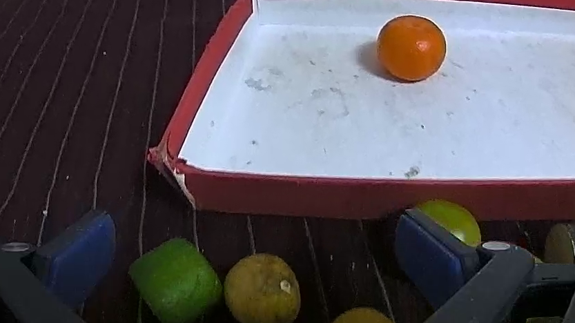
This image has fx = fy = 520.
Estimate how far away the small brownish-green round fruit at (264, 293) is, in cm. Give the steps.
Physical size ≈ 2.7 cm
Edge pixels: (224, 293), (299, 293)
Size in pixels = 299 - 224 = 75 px
Distance = focal length × physical size / size in pixels = 520 × 2.7 / 75 = 18.7 cm
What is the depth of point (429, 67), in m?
0.296
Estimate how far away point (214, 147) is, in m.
0.265
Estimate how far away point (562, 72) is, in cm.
29.8
